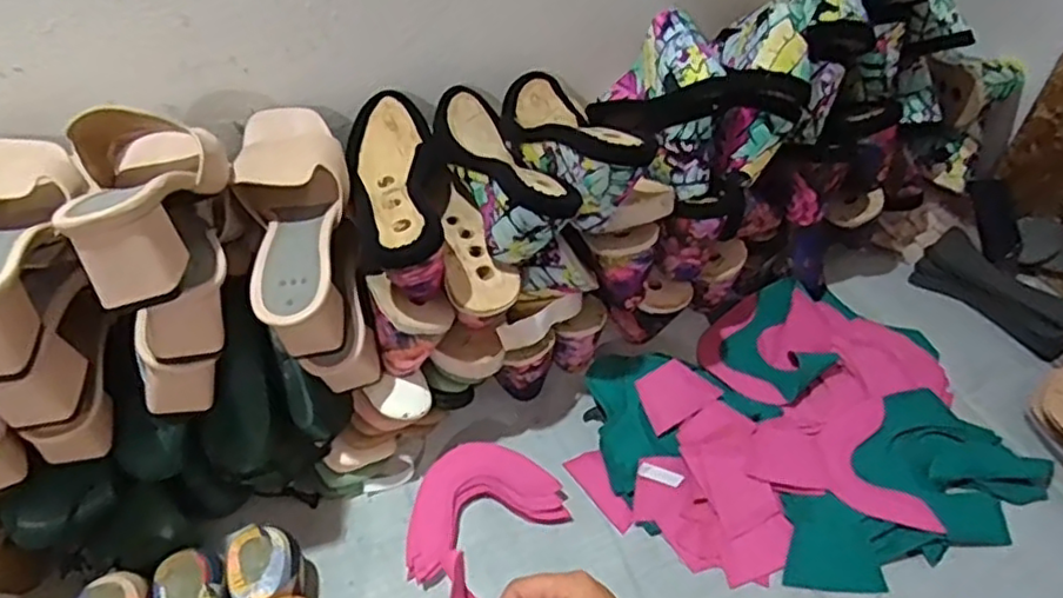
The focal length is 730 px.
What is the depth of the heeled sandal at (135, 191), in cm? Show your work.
Edge pixels: (117, 106), (117, 309)
Real size ≈ 14.0 cm
Size in pixels = 309 − 106 = 203 px
Distance from the camera = focal length × real size ÷ size in pixels = 730 × 14.0 ÷ 203 = 50.3 cm
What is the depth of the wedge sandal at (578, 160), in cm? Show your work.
Edge pixels: (503, 100), (634, 184)
Real size ≈ 13.8 cm
Size in pixels = √((634 − 503)² + (184 − 100)²) = 156 px
Distance from the camera = focal length × real size ÷ size in pixels = 730 × 13.8 ÷ 156 = 64.6 cm
